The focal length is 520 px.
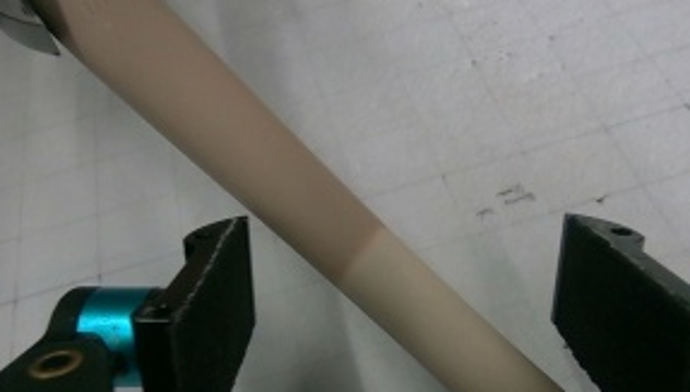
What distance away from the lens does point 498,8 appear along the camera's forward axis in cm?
17.4

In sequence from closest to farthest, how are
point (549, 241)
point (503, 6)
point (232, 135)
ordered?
1. point (232, 135)
2. point (549, 241)
3. point (503, 6)

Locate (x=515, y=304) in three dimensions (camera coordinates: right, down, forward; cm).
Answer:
(4.0, 2.6, 12.1)

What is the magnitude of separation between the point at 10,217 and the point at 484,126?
0.14m

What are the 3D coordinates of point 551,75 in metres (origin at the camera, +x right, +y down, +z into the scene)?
(0.061, -0.035, 0.156)

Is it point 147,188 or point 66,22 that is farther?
point 147,188

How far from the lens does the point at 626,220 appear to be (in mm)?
129

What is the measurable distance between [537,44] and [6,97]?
6.96 inches

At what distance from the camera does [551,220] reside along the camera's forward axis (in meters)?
0.13

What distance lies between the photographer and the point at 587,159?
14.0 centimetres

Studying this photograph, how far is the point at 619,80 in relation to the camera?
0.15 metres

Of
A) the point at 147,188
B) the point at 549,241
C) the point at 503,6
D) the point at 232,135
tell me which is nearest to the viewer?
the point at 232,135

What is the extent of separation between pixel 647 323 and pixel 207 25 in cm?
16.8

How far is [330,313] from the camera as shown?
126 mm

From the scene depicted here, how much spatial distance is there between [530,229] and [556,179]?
17 mm

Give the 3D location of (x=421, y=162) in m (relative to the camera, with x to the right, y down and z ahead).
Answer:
(0.021, -0.009, 0.146)

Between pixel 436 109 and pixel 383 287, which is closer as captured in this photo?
pixel 383 287

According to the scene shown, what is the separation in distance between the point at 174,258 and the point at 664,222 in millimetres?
126

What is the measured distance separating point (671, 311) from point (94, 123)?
0.17 metres

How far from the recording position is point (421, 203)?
0.456 ft

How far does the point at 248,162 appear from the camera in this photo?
0.351ft

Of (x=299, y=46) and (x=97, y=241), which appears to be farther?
(x=299, y=46)

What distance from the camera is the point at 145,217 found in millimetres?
148
